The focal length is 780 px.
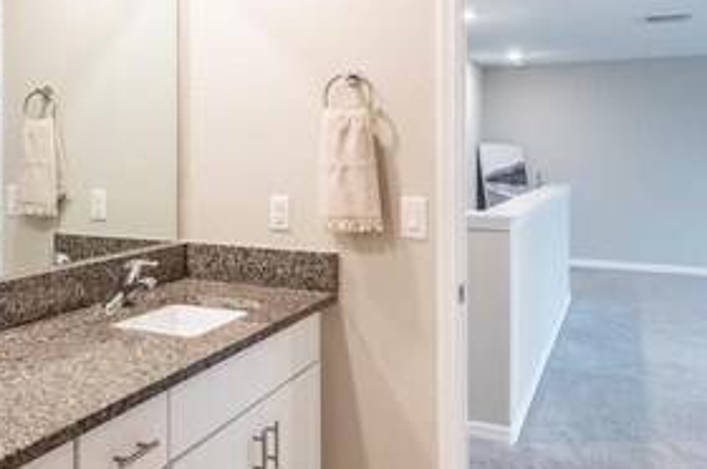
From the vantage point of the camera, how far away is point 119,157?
2.37m

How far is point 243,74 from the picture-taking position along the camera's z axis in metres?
2.49

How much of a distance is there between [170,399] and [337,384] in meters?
0.96

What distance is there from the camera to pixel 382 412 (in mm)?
2458

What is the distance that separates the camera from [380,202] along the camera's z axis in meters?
2.34

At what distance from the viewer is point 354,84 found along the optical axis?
237 cm

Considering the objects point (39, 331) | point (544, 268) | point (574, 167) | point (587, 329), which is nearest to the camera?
point (39, 331)

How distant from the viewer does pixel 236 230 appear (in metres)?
2.56

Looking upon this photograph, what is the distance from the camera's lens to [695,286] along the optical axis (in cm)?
847

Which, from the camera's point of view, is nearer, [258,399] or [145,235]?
[258,399]

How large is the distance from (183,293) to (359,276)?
54 cm

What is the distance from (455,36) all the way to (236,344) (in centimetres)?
110

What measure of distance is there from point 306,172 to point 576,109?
25.0ft

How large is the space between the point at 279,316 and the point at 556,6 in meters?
4.45

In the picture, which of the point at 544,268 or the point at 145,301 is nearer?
the point at 145,301

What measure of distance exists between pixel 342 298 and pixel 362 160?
0.45 m

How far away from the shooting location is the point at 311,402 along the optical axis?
2398mm

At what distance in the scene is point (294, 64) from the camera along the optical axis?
2.43m

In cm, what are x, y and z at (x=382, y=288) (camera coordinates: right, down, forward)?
(7, 16, 242)

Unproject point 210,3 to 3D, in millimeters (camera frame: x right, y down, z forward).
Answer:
(-474, -769, 2500)

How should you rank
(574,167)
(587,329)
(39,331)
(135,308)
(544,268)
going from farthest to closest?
(574,167)
(587,329)
(544,268)
(135,308)
(39,331)

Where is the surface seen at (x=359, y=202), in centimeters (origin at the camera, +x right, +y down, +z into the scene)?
(1, -10, 231)

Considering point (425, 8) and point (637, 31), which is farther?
point (637, 31)
